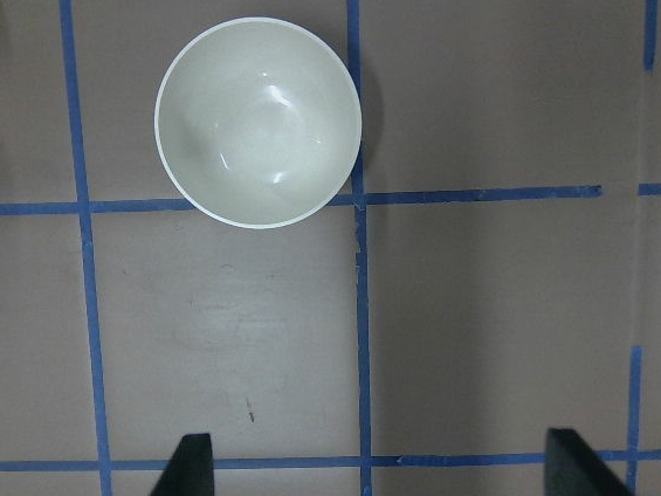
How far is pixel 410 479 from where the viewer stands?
0.516 m

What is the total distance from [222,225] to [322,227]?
88mm

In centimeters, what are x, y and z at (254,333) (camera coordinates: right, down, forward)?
(-6.9, 7.8, 49.8)

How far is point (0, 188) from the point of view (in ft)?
1.592

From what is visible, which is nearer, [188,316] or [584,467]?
[584,467]

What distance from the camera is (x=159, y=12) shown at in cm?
45.4

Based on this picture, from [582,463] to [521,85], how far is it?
389mm

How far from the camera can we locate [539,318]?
48.3 cm

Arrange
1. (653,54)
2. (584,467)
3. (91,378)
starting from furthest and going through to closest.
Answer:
(91,378)
(653,54)
(584,467)

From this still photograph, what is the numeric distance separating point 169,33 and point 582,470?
451 millimetres

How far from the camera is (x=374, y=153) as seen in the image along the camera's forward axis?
0.468 meters

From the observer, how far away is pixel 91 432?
0.523 meters

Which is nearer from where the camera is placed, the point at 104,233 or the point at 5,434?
the point at 104,233

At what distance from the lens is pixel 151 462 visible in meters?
0.523

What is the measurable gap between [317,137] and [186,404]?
273 millimetres

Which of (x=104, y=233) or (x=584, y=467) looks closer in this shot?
(x=584, y=467)

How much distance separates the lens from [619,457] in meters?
0.501

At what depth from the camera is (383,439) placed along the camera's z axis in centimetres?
50.9

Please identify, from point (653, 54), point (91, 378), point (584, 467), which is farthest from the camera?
point (91, 378)

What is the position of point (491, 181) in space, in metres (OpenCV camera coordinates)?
(0.138, -0.056, 0.464)

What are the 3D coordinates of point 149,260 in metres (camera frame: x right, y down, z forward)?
(-0.162, 0.011, 0.491)

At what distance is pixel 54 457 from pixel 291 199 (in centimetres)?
34.3

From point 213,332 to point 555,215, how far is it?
31.8 cm
